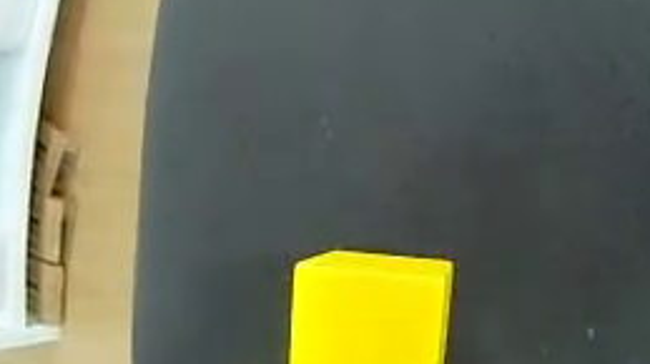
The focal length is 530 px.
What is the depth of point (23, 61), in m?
1.061
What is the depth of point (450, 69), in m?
0.146
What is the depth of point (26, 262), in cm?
110.8
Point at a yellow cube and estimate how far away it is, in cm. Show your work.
Position in the image: (370, 325)
Opposite edges: (292, 328), (444, 342)
Apparent size = √((444 − 292)² + (342 − 328)²) = 153 px
Physical size ≈ 3.2 cm
Distance from the camera = focal length × physical size ÷ apparent size = 530 × 3.2 ÷ 153 = 11.1 cm
